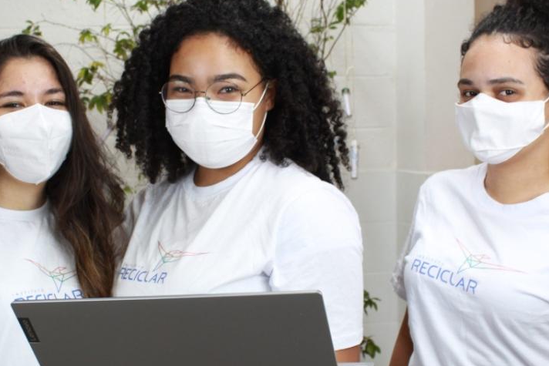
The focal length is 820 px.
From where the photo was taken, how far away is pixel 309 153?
5.05 ft

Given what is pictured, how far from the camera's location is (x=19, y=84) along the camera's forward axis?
1.55 m

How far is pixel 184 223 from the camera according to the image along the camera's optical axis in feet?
4.83

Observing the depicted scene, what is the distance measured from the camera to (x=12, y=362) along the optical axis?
54.9 inches

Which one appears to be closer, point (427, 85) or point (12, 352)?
point (12, 352)

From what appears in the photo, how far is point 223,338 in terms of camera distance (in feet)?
3.58

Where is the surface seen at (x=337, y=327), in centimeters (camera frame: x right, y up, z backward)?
(10, -23, -130)

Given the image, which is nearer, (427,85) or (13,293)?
(13,293)

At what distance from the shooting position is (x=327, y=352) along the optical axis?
1.08m

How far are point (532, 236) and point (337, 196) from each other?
0.36 meters

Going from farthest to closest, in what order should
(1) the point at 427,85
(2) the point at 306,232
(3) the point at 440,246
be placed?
(1) the point at 427,85 → (3) the point at 440,246 → (2) the point at 306,232

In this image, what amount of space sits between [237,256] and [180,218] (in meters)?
0.19

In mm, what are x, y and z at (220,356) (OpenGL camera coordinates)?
(-74, -236, -1109)

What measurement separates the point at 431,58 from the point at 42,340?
239 centimetres

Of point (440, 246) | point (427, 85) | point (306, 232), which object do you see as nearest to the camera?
point (306, 232)

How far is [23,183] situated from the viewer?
1583mm

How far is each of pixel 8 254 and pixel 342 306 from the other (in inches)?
24.2

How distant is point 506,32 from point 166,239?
2.38ft

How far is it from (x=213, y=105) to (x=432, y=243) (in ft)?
1.62

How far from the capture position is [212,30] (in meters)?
1.49

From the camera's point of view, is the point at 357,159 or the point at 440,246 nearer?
the point at 440,246

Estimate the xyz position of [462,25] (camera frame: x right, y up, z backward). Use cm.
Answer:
(74, 62, -326)

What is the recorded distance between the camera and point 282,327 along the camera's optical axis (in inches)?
42.1
